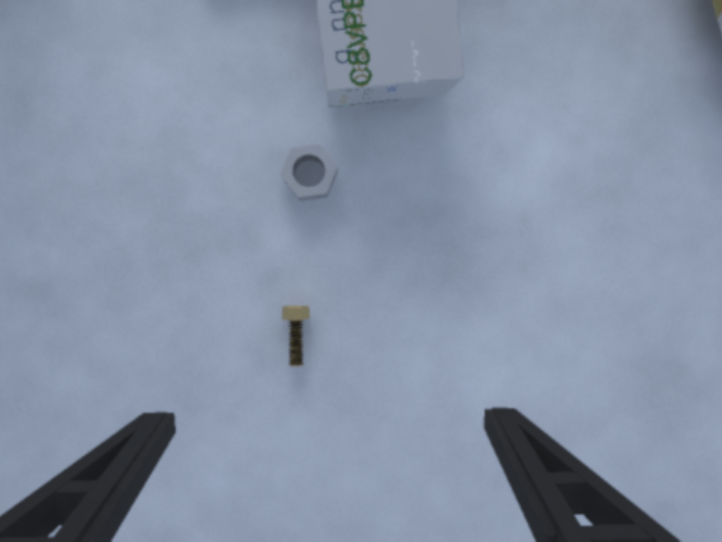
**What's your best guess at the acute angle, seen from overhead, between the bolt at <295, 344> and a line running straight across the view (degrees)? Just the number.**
89

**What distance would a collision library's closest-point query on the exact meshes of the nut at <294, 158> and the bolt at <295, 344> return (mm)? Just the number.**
42

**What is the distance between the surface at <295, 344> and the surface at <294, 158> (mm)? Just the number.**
71

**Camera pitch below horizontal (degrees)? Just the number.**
88

